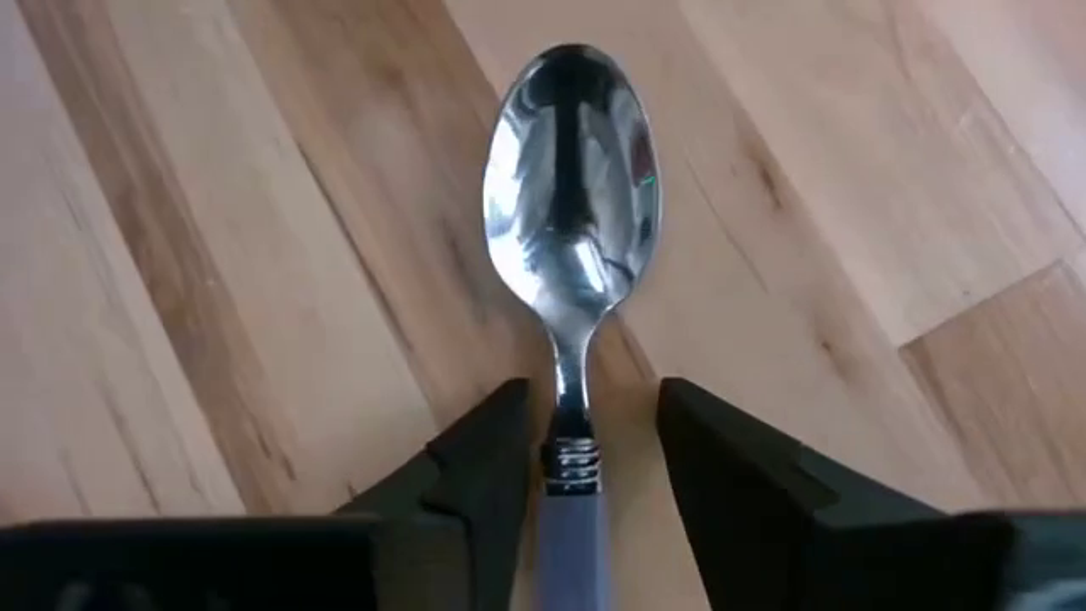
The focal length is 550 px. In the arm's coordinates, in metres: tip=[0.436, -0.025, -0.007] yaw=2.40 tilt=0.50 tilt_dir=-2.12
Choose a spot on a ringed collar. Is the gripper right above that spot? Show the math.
Ringed collar: at (570, 459)
Where the gripper would land: (606, 398)
Offset right in the picture: about -0.007 m
Offset up in the picture: about -0.010 m
Picture right, in the arm's axes = (cos(yaw), sin(yaw)) = (cos(2.40), sin(2.40)) = (-0.737, 0.675)
Picture up, in the arm's axes = (-sin(yaw), cos(yaw)) = (-0.675, -0.737)
Move = offset right * picture right + offset up * picture up = -0.007 * (-0.737, 0.675) + (-0.010) * (-0.675, -0.737) = (0.012, 0.003) m
Goal = tip + move = (0.436, -0.025) + (0.012, 0.003) = (0.448, -0.022) m
Length of the move = sqrt(0.012^2 + 0.003^2) = 0.012 m
Lined up (within 0.02 m)? 0.012 < 0.02, so yes
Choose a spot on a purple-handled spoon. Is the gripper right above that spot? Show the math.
Purple-handled spoon: at (570, 170)
Where the gripper would land: (606, 398)
Offset right in the picture: about -0.006 m
Offset up in the picture: about 0.042 m
Picture right, in the arm's axes = (cos(yaw), sin(yaw)) = (cos(2.40), sin(2.40)) = (-0.737, 0.675)
Picture up, in the arm's axes = (-sin(yaw), cos(yaw)) = (-0.675, -0.737)
Move = offset right * picture right + offset up * picture up = -0.006 * (-0.737, 0.675) + 0.042 * (-0.675, -0.737) = (-0.024, -0.035) m
Goal = tip + move = (0.436, -0.025) + (-0.024, -0.035) = (0.412, -0.060) m
Length of the move = sqrt((-0.024)^2 + (-0.035)^2) = 0.042 m
Lined up (within 0.02 m)? 0.042 >= 0.02, so no
